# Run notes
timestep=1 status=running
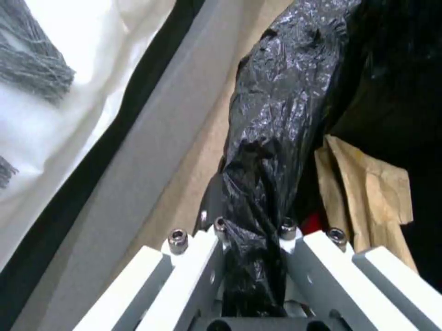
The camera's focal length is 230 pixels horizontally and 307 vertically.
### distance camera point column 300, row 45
5.3 inches

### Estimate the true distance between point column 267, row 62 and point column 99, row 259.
18.1 inches

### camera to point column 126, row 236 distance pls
19.7 inches

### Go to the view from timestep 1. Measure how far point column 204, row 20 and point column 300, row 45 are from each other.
19.4 inches

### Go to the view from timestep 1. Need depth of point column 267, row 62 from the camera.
5.2 inches

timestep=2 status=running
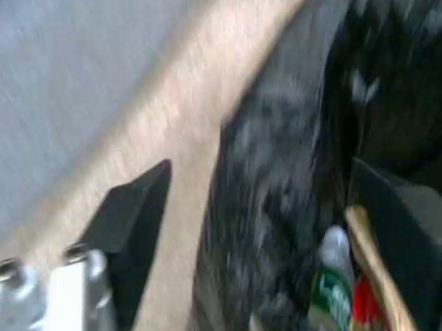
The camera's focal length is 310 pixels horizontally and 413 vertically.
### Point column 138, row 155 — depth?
17.5 inches

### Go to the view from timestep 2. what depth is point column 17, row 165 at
14.0 inches

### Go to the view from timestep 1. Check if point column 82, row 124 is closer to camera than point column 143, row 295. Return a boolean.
false

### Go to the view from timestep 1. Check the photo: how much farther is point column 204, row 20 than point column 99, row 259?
4.5 inches

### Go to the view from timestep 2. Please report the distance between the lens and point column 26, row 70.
12.5 inches

